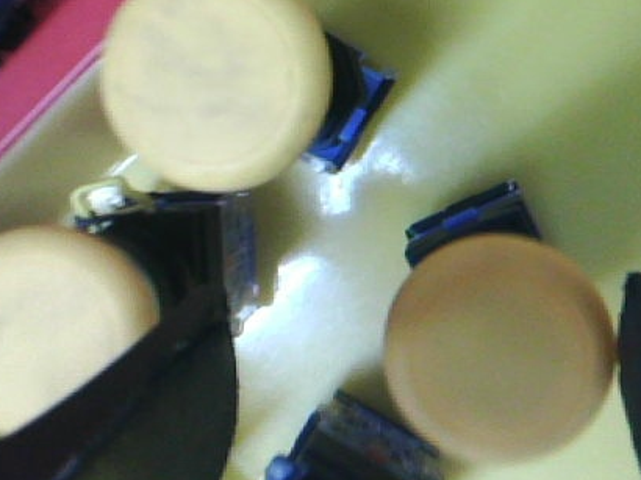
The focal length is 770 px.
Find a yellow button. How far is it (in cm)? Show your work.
Position in the image: (501, 333)
Opposite edges: (499, 235), (499, 460)
Size in the image = 460 - 235 = 225 px
True size ≈ 3.6 cm
Depth = focal length · true size / size in the image = 770 · 3.6 / 225 = 12.3 cm
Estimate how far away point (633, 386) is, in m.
0.11
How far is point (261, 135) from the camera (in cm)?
12.6
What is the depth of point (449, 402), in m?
0.13
